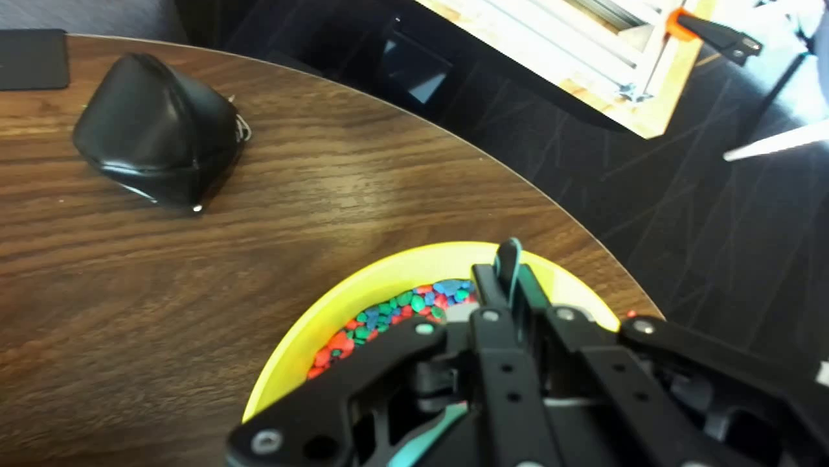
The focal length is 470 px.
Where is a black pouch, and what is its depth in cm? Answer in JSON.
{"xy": [155, 130], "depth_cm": 18.0}
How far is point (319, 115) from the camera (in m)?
0.24
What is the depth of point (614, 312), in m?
0.28
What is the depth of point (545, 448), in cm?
7.4
